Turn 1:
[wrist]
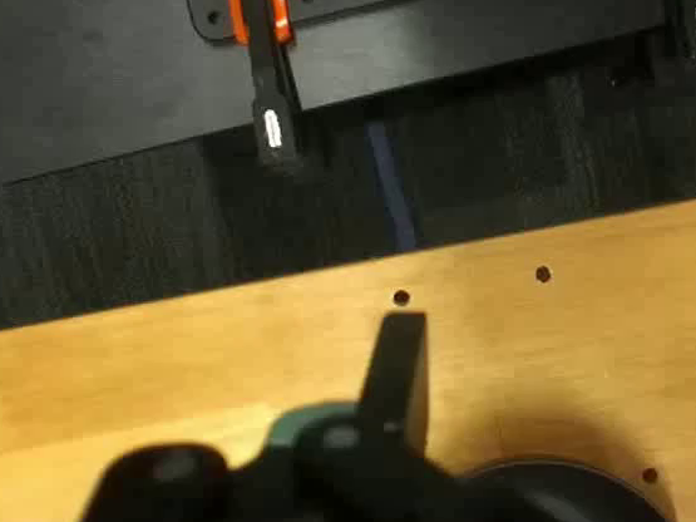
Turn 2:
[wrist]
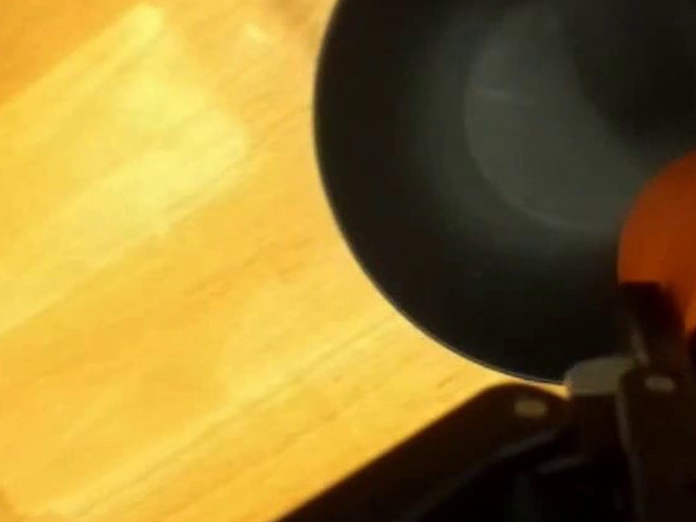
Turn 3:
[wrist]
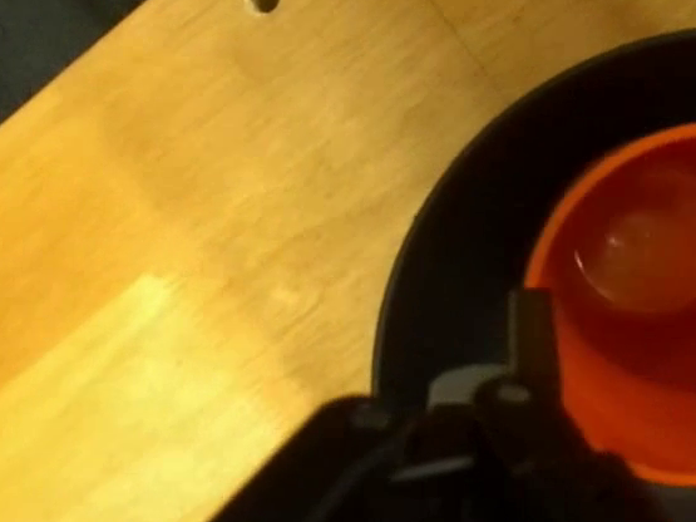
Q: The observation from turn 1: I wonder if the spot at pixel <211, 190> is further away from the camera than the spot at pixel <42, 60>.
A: Yep
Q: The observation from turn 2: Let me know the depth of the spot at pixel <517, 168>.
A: 35.6 centimetres
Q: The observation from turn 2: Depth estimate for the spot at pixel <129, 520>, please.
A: 47.3 centimetres
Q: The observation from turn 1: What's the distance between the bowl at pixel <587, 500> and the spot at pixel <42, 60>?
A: 38.6 centimetres
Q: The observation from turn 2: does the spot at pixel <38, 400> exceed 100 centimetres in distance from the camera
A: Nope
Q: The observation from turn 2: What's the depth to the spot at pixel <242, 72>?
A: 38.6 centimetres
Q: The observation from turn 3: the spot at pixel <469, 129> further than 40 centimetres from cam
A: Nope
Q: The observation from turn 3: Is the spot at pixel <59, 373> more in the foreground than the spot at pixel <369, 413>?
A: Nope
